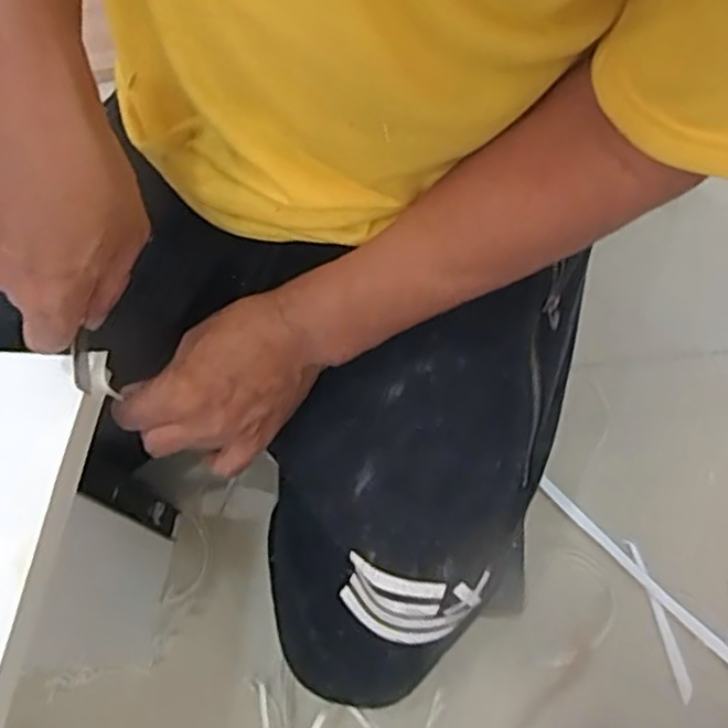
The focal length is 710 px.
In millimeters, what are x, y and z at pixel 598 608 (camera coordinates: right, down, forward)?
(192, 190, 594)

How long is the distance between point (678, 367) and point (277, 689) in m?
0.443

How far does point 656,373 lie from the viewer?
66.1cm

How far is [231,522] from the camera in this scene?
2.201 feet

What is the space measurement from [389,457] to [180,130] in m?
0.237

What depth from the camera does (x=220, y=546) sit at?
66.4 cm

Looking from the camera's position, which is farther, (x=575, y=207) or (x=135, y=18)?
(x=135, y=18)

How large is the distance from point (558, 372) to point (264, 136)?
245 millimetres

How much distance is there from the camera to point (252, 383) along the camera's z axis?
1.386 feet

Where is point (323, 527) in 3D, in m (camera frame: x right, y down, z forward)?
(-0.022, 0.098, 0.477)

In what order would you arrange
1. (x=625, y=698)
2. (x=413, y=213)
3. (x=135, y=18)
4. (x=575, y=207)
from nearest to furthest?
(x=575, y=207), (x=413, y=213), (x=135, y=18), (x=625, y=698)

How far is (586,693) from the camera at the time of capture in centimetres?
57.4

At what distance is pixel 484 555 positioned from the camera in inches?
17.99

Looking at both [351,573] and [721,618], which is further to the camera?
[721,618]

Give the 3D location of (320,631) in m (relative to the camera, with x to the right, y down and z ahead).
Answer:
(-0.025, 0.170, 0.509)

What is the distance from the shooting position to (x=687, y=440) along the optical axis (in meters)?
0.642

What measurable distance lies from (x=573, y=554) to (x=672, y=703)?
0.122m

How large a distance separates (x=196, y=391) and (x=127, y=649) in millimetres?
321

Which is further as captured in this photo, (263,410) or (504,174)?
(263,410)

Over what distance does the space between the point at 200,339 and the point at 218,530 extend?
29.0 cm

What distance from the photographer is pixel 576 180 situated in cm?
29.8

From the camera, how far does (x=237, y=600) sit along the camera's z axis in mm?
649

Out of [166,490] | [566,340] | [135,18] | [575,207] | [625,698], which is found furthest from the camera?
[166,490]
